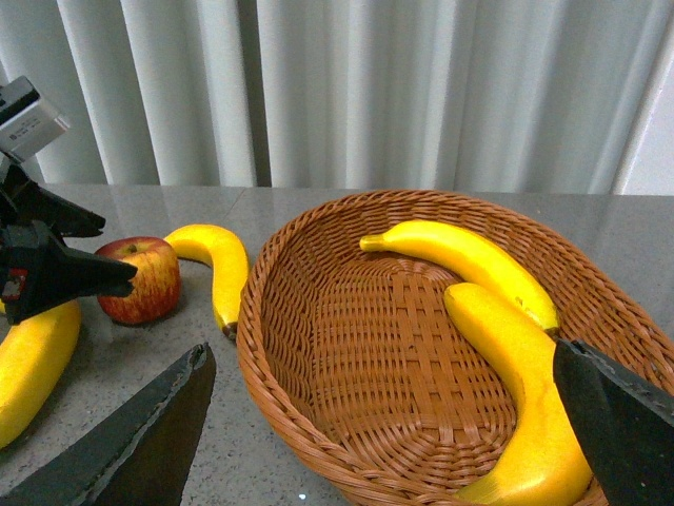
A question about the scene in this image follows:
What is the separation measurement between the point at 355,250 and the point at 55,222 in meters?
0.260

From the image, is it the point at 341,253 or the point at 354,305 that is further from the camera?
the point at 341,253

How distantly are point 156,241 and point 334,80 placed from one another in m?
0.360

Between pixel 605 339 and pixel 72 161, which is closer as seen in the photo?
pixel 605 339

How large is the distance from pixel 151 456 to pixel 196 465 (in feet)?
0.658

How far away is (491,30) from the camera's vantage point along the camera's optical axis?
55.1cm

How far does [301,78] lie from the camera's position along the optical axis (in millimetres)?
589

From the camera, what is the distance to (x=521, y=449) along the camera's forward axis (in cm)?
20.0

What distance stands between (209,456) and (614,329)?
270mm

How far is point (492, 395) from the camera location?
273 mm

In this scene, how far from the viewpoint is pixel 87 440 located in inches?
2.64

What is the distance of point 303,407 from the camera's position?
0.827ft

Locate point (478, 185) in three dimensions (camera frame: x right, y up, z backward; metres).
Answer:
(0.222, 0.116, -0.664)

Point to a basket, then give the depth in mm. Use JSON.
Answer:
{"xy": [316, 265], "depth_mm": 388}

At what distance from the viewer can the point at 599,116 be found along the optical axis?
592mm

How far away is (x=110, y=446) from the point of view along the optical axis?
66mm

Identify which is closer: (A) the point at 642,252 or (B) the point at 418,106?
(A) the point at 642,252

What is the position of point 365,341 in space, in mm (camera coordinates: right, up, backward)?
(21, -63, -321)
